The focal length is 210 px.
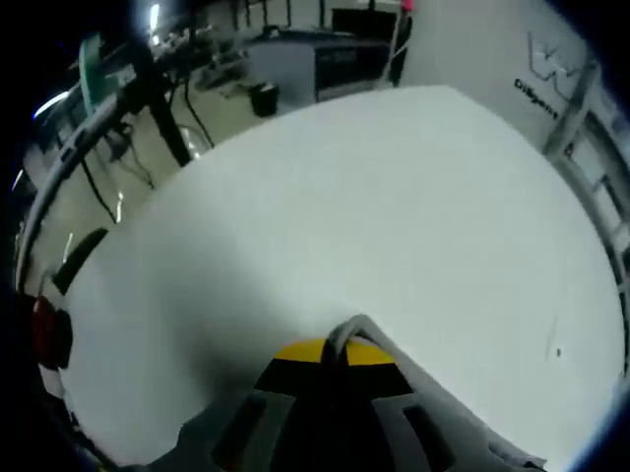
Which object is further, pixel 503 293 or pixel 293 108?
pixel 293 108

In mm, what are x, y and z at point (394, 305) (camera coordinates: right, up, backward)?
(44, -40, -133)

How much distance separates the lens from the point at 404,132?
0.237 metres

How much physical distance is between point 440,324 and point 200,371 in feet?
0.557

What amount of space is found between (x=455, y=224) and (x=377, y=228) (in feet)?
0.260

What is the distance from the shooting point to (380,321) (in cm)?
12.8

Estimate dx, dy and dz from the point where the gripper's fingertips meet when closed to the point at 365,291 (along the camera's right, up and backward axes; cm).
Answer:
(1.3, 2.5, -0.9)

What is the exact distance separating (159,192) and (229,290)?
16.1 cm

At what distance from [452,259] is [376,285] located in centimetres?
7.2

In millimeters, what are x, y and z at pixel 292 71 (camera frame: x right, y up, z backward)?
(-310, 1498, -1303)

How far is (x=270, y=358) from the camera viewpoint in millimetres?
112

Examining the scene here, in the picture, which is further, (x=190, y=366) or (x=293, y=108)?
(x=293, y=108)

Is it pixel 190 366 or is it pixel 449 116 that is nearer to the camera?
pixel 190 366

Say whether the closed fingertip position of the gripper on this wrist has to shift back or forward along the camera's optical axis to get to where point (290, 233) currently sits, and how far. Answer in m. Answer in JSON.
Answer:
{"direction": "forward", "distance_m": 0.027}

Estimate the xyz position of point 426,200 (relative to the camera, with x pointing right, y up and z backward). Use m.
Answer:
(0.092, 0.043, -0.179)

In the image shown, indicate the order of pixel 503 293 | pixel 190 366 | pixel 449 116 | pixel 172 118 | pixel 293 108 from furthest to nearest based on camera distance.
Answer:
pixel 293 108
pixel 449 116
pixel 172 118
pixel 503 293
pixel 190 366

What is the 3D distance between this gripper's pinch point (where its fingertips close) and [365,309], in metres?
0.019

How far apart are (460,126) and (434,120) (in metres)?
0.061

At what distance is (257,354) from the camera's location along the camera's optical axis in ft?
0.369

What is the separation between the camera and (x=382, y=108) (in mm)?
271

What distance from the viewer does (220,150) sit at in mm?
205

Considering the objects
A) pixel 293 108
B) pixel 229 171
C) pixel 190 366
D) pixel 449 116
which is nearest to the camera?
pixel 190 366

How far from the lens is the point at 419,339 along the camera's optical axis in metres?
0.122

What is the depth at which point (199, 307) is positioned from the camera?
4.87 inches

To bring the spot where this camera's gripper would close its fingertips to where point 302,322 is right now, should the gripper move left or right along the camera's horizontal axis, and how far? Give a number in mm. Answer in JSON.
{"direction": "left", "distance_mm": 28}

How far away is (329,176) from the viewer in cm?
18.5

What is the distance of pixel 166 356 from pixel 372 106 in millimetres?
394
